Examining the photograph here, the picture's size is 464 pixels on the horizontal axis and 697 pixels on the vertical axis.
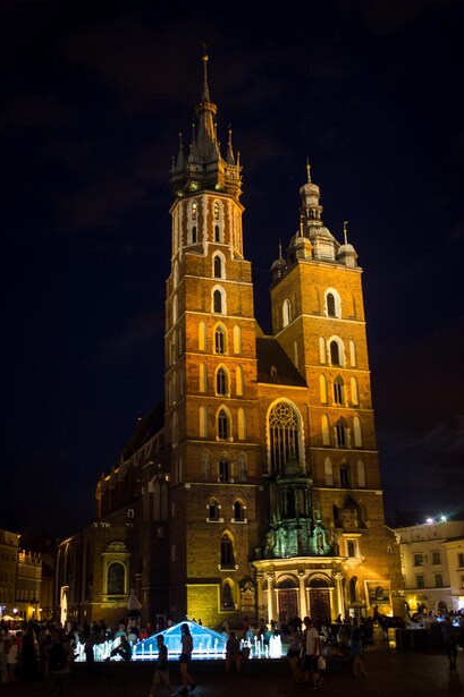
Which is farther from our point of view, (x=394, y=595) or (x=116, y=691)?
(x=394, y=595)

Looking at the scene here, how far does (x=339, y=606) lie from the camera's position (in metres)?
47.5

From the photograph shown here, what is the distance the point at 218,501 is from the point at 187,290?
50.0 feet

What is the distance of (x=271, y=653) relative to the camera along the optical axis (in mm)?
30666

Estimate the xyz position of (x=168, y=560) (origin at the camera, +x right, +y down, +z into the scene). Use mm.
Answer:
(-4400, 14691, 53352)

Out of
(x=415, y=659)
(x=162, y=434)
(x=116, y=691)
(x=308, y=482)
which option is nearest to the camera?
(x=116, y=691)

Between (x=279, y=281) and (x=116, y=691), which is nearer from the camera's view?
(x=116, y=691)

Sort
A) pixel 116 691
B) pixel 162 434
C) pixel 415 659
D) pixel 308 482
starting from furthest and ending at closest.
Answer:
pixel 162 434 → pixel 308 482 → pixel 415 659 → pixel 116 691

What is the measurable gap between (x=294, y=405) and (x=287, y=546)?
11.4m

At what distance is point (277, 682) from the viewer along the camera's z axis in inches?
898

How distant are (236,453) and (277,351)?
34.8ft

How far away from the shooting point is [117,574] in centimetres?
5693

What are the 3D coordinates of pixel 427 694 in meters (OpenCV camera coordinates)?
(4.73, 8.39, 18.67)

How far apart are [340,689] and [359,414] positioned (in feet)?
123

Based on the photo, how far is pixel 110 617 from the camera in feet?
181

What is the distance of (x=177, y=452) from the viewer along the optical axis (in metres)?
53.4

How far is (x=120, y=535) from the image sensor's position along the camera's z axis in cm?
5767

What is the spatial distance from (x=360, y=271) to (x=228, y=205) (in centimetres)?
1178

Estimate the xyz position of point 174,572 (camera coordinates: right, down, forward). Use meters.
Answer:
(-3.84, 14.91, 51.13)

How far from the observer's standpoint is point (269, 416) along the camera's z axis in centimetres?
5538

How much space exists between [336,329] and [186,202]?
15.5 meters

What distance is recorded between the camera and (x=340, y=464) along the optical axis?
55.3 metres

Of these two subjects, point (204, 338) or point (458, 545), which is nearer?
point (204, 338)
